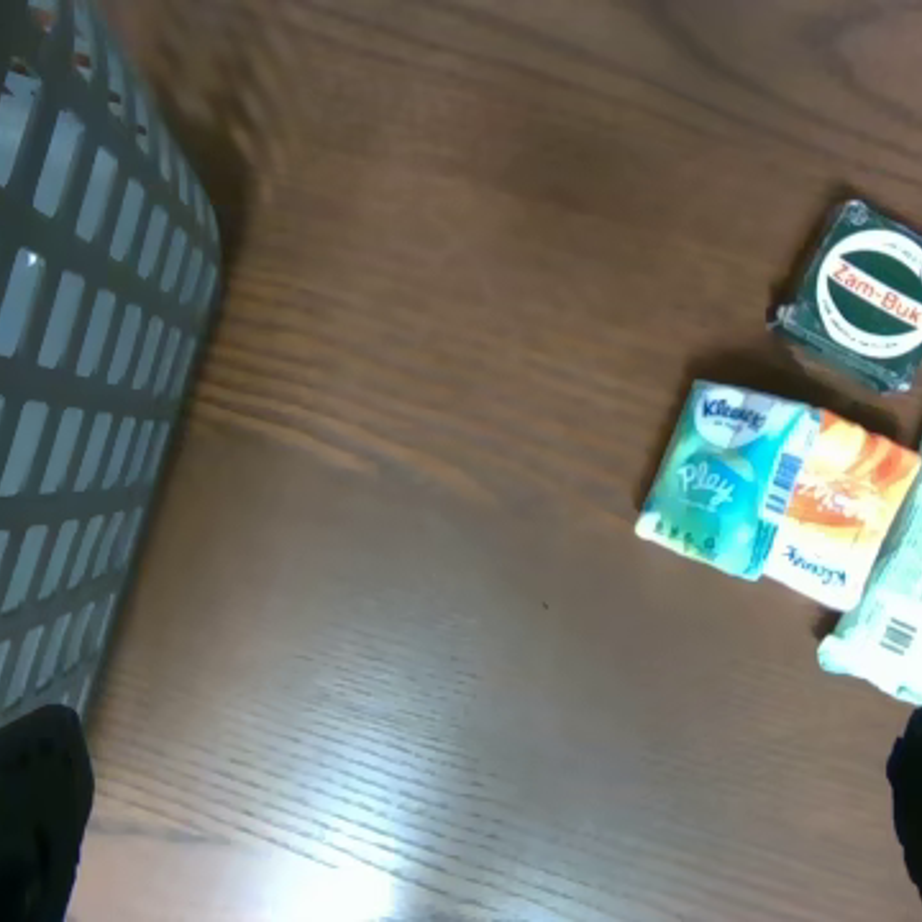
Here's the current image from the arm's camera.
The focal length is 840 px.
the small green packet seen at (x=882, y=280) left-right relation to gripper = right
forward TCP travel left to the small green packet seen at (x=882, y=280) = 28.5cm
